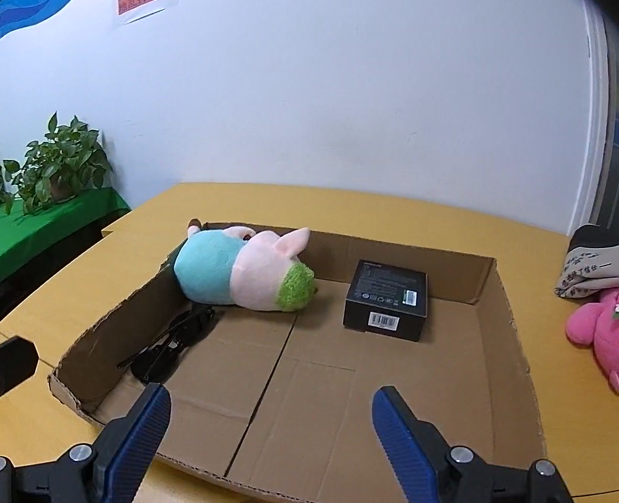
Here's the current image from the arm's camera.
depth reading for the surface at [82, 478]: 0.049 meters.
the surface at [17, 238] z-depth: 0.748 meters.
closer: the surface at [248, 376] or the surface at [422, 189]: The surface at [248, 376].
